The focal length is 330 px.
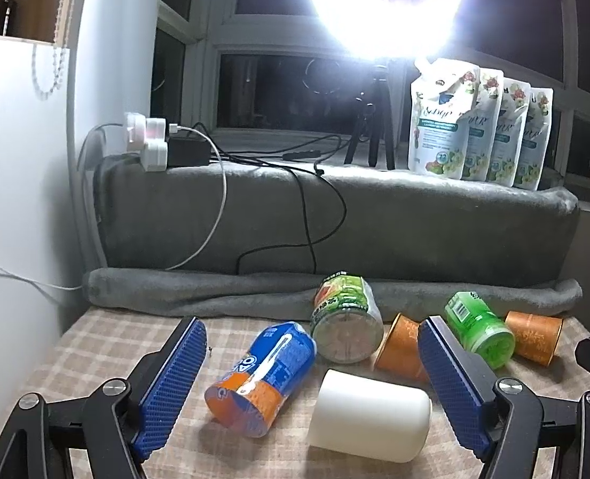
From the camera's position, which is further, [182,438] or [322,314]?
[322,314]

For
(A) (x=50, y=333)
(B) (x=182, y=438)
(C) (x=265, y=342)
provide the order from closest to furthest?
(B) (x=182, y=438), (C) (x=265, y=342), (A) (x=50, y=333)

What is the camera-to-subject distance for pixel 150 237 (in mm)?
456

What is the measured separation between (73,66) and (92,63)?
0.179ft

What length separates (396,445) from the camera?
0.21m

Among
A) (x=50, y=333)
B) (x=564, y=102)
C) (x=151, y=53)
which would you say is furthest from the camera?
(x=564, y=102)

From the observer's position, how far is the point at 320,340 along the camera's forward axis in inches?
14.02

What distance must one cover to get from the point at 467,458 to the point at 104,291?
492 mm

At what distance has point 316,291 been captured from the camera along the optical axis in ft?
1.40

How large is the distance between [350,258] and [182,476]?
352 millimetres

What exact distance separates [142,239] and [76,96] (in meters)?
0.25

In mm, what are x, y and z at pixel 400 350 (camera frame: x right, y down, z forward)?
(111, 118, 323)

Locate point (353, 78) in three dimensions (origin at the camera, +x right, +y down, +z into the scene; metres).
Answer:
(0.212, -0.595, 1.099)

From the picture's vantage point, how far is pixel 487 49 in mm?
999

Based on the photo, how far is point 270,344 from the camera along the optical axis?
12.10 inches

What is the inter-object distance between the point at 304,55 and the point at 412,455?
119.4cm

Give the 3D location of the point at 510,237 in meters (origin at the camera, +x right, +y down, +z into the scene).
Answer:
(0.349, -0.002, 0.451)

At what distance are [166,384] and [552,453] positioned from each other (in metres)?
0.37

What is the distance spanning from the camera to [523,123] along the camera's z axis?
487mm

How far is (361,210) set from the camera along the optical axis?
17.30 inches

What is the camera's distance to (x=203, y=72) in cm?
102.5

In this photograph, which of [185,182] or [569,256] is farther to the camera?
[569,256]

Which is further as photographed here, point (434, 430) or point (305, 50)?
point (305, 50)
